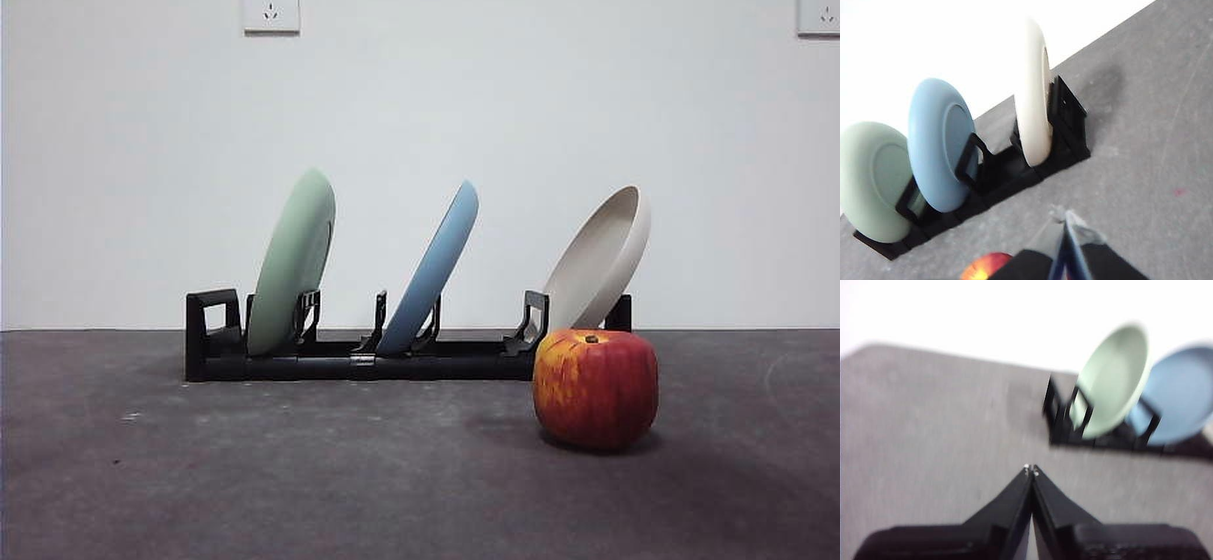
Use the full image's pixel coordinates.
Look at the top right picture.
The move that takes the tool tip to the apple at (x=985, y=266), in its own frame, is 7.2 centimeters left, 13.1 centimeters down and 12.8 centimeters forward.
